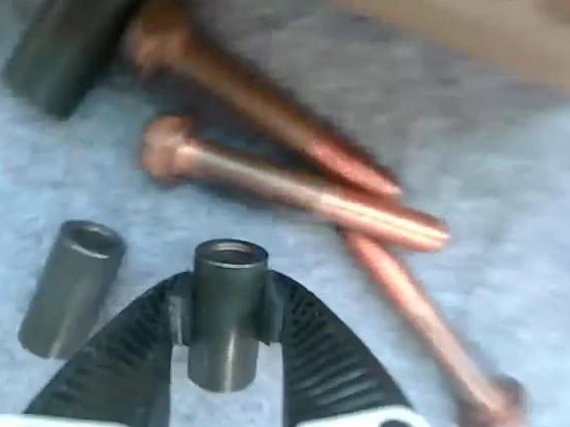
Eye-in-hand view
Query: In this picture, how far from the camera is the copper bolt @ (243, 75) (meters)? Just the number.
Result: 0.107
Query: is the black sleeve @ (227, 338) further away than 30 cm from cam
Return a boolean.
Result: False
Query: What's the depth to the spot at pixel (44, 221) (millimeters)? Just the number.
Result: 129
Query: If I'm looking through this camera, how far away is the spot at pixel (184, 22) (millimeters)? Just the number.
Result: 109
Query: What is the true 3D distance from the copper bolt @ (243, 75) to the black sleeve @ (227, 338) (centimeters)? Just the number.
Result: 6.3
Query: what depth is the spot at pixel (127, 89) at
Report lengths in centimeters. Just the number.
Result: 11.8
